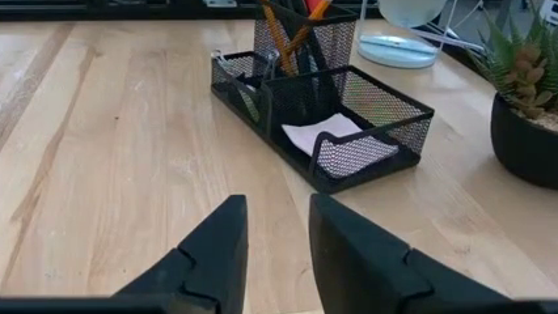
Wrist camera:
In camera coordinates, the spot at (491, 226) has a depth of 32.0 centimeters.
From the look of it, the spot at (385, 96) is 38.1 centimeters from the camera.
The camera sees the spot at (308, 109) at a depth of 39.9 centimeters.
